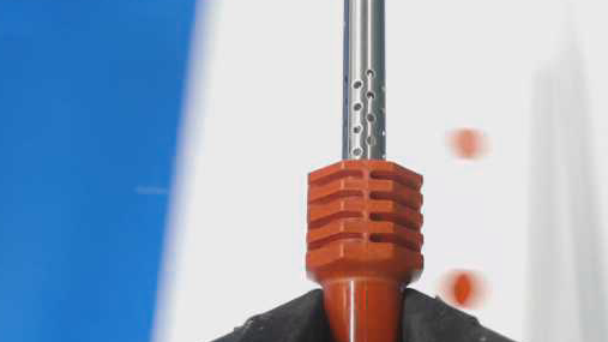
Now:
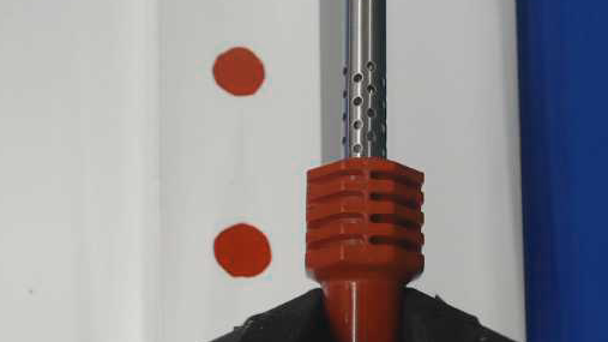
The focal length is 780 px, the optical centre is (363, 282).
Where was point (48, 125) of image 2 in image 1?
hidden
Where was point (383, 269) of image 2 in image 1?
moved
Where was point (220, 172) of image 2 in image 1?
out of view
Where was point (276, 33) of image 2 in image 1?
[510, 244]
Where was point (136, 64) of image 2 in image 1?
hidden
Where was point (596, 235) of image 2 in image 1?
out of view
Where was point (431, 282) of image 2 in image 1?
out of view
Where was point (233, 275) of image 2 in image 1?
out of view
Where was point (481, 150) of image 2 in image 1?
out of view
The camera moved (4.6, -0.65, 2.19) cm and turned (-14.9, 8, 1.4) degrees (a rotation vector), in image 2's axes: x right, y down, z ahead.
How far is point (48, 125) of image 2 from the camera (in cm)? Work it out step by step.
In image 1: hidden, so can't triangulate
Estimated depth ≈ 26.8 cm
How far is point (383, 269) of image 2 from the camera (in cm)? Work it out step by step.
In image 1: it moved, so can't triangulate
Estimated depth ≈ 14.8 cm
